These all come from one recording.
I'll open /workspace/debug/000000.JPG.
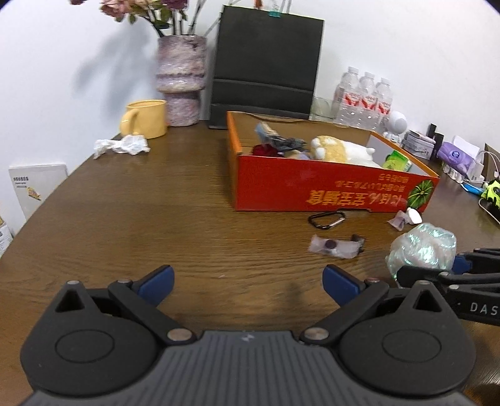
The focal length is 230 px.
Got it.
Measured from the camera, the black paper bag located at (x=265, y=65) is 49 cm away.
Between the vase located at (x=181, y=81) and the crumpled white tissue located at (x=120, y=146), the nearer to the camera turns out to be the crumpled white tissue.
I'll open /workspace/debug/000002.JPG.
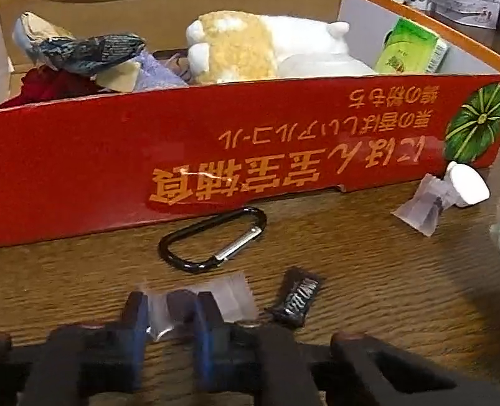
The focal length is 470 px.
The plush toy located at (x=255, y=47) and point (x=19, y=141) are 17 cm apart.
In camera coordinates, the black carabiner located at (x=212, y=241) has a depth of 21 cm.
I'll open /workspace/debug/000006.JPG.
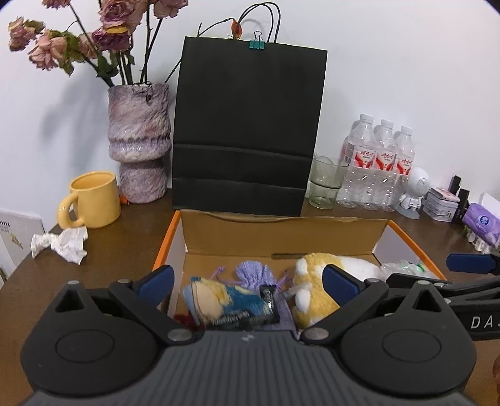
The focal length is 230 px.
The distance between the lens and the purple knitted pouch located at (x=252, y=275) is 26 cm.
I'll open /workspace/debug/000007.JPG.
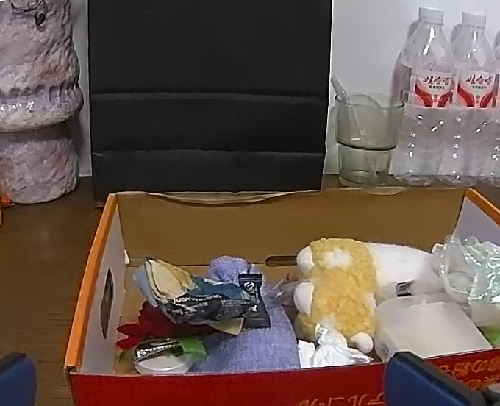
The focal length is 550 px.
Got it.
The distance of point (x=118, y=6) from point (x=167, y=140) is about 15 cm.
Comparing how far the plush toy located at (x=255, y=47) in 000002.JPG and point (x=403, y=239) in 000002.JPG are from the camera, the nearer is point (x=403, y=239) in 000002.JPG.
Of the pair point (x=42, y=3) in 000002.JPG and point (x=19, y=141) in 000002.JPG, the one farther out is point (x=42, y=3) in 000002.JPG.
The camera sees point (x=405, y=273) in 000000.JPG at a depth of 16 cm.
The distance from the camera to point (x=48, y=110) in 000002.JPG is 16 cm.
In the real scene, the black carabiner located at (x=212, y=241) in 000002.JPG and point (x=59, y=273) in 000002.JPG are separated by 7 cm, point to point.
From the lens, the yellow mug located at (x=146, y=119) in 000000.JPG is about 44 cm away.
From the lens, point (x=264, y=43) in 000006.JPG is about 33 cm away.
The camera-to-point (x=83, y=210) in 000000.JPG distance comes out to 24 cm.
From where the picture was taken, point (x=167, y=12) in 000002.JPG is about 37 cm away.
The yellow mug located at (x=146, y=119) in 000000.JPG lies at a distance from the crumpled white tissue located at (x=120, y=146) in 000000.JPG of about 9 cm.
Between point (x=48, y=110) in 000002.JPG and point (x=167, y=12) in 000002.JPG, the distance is 25 cm.
